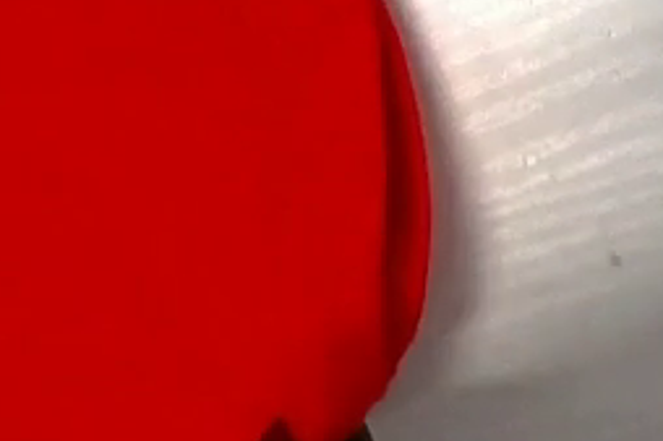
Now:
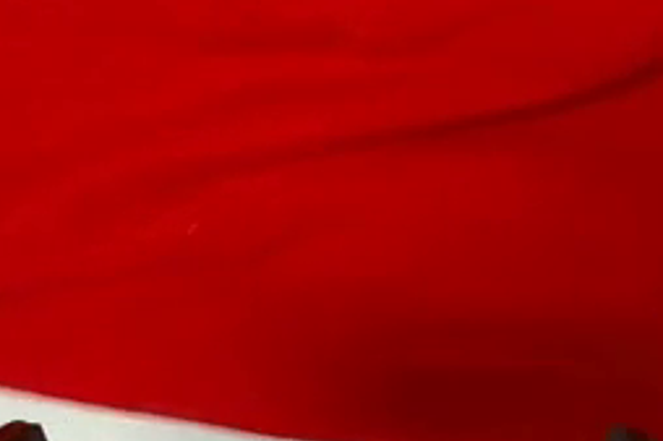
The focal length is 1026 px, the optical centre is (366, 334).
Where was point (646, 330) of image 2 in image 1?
out of view
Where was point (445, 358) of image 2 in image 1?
out of view
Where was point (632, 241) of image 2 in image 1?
out of view
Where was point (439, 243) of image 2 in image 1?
out of view
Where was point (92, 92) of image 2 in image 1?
out of view
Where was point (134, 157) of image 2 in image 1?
out of view
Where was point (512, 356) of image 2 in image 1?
out of view
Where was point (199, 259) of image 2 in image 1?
out of view
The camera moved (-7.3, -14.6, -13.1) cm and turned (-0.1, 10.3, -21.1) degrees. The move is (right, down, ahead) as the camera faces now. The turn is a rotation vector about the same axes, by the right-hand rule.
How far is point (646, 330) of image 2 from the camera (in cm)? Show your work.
Same point in image 1: out of view, so can't triangulate
Depth by eye ≈ 23.1 cm
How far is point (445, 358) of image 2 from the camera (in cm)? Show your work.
Same point in image 1: out of view, so can't triangulate
Depth by eye ≈ 24.5 cm
